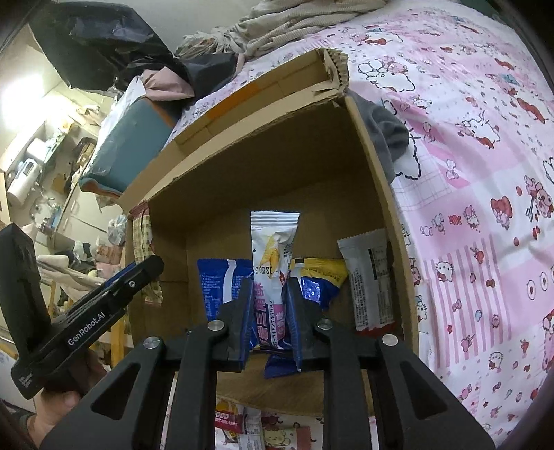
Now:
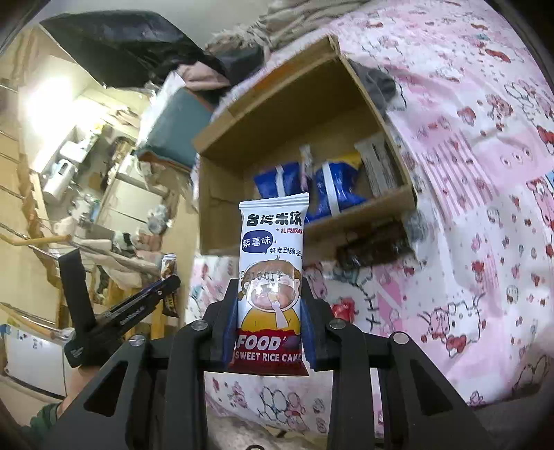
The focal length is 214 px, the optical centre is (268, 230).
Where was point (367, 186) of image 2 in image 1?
[349, 307]
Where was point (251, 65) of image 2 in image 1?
[220, 76]
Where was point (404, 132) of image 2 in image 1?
[412, 219]
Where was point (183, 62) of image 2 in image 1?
[148, 67]
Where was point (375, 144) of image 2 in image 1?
[374, 249]
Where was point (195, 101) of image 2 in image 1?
[154, 114]
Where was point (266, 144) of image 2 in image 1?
[213, 211]
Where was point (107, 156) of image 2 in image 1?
[73, 157]
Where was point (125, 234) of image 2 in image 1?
[85, 245]
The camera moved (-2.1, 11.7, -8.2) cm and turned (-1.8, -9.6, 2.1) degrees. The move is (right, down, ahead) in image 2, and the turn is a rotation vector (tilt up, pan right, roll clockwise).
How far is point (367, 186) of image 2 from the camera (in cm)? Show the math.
Same point in image 1: (349, 307)
Lens distortion: too large to triangulate
Depth ≈ 24.4 cm
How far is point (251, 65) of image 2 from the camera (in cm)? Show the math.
Same point in image 1: (220, 76)
Lens distortion: too large to triangulate
Depth ≈ 74.4 cm
